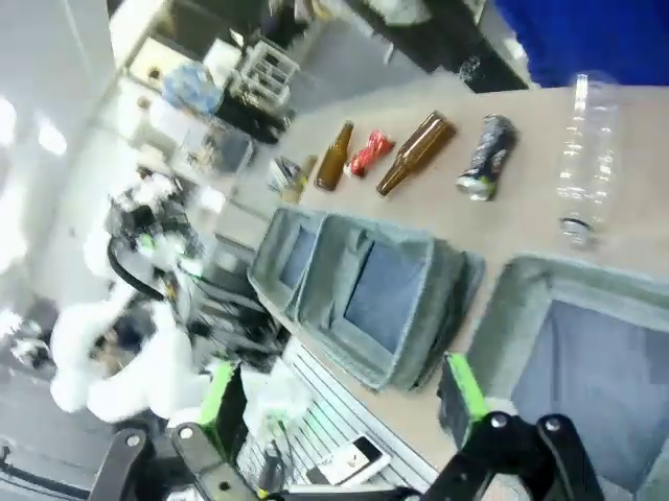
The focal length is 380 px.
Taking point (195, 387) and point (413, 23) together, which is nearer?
point (195, 387)

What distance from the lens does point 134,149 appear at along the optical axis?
15.304ft

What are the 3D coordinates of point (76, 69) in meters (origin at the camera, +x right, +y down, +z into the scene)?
(-2.732, -1.987, 2.958)

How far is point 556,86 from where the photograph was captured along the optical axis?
53.5 centimetres

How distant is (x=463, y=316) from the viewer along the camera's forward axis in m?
0.507

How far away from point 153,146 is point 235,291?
11.793 ft

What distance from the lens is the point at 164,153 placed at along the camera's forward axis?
489.9 centimetres

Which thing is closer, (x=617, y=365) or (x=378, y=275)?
(x=617, y=365)

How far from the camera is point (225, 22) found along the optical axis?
472.0 centimetres

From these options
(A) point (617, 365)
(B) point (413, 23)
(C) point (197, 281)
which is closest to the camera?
(A) point (617, 365)

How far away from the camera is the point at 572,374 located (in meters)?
0.345

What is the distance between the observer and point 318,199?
1009 mm

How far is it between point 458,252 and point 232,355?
232.7cm

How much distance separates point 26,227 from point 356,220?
14.806ft

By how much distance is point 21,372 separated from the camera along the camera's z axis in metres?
3.055

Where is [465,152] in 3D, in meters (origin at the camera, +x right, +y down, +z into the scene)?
(0.230, -0.184, 0.620)

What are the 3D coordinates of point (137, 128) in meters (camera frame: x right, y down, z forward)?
(-2.808, -1.821, 4.628)

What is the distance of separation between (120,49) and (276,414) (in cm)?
535.2

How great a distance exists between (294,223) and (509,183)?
62.7cm

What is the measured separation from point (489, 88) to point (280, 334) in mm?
2024

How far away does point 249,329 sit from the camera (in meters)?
2.559

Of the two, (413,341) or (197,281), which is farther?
(197,281)

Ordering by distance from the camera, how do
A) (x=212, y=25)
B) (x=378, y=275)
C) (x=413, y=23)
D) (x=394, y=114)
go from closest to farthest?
(x=378, y=275) → (x=394, y=114) → (x=413, y=23) → (x=212, y=25)
